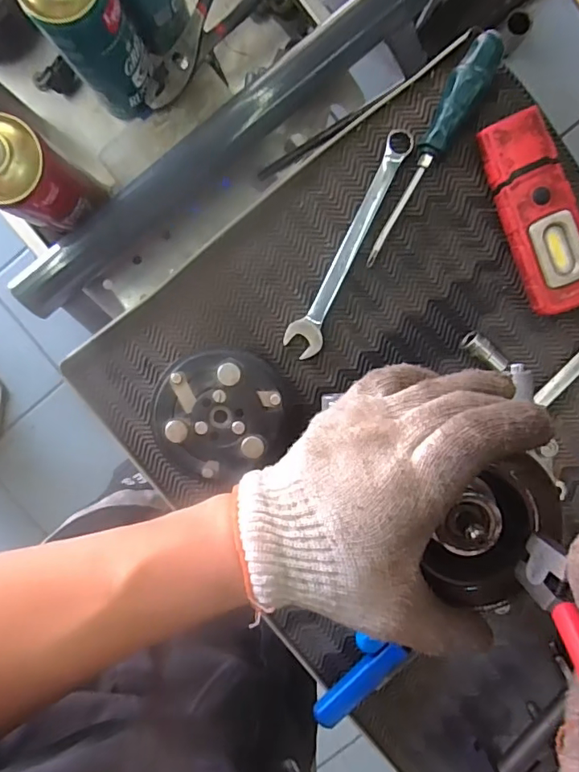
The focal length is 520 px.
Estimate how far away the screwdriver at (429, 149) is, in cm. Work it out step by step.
Opposite edges: (504, 49), (368, 257)
Actual size across the line of sight ≈ 19.9 cm
Size in pixels = √((504 - 368)² + (257 - 49)²) = 249 px
Distance from the camera = focal length · actual size / size in pixels = 520 · 19.9 / 249 = 41.6 cm
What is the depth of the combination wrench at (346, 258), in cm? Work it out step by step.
Opposite edges: (410, 135), (299, 359)
Actual size across the line of sight ≈ 21.2 cm
Size in pixels = √((410 - 299)² + (359 - 135)²) = 250 px
Distance from the camera = focal length · actual size / size in pixels = 520 · 21.2 / 250 = 44.1 cm
